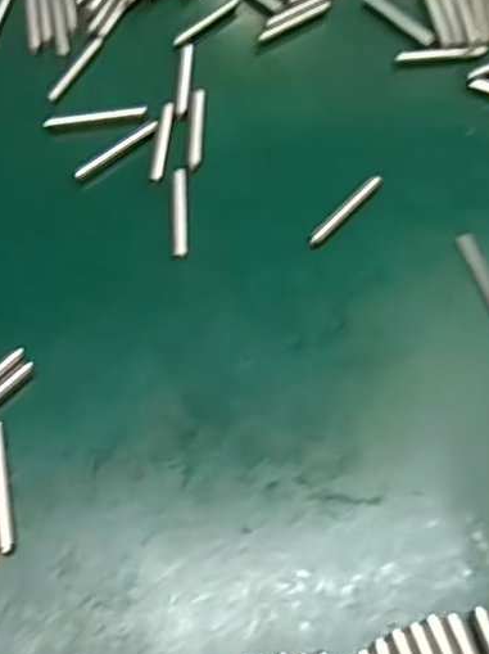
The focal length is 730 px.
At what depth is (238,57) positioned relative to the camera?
467mm

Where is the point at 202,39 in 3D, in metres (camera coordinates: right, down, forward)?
(-0.027, -0.185, 0.471)

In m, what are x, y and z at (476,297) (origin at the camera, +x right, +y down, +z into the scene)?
(0.120, -0.015, 0.387)

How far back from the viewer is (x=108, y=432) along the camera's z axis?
1.108ft

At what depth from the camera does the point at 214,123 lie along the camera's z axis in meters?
0.44

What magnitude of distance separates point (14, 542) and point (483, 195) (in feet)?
1.03

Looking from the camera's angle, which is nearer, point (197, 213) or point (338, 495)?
point (338, 495)

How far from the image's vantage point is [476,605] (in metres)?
0.31

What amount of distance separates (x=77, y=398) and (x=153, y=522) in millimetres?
68

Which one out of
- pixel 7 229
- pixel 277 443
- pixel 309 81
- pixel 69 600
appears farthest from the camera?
pixel 309 81

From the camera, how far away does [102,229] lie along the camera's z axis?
0.40 m

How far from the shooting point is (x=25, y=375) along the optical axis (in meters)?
0.34

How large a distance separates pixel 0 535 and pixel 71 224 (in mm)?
173

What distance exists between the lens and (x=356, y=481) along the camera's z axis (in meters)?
0.34

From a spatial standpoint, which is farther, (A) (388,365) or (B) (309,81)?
(B) (309,81)

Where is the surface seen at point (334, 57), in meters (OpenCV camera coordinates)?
(0.058, -0.174, 0.475)

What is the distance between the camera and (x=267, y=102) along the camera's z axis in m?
0.45

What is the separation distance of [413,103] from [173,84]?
0.489ft

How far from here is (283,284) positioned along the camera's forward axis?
1.250 feet

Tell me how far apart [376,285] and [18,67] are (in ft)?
0.86

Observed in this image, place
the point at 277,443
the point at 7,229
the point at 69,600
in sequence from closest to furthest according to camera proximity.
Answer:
1. the point at 69,600
2. the point at 277,443
3. the point at 7,229

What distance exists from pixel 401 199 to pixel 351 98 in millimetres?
82

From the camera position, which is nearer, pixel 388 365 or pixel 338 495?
pixel 338 495
